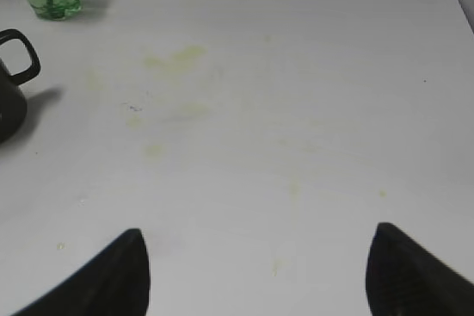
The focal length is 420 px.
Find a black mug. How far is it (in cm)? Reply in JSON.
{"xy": [6, 98], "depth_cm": 38.8}
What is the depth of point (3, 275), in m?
0.323
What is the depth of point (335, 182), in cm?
39.1
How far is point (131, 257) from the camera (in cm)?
10.2
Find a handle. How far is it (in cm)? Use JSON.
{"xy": [8, 35], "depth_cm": 38.7}
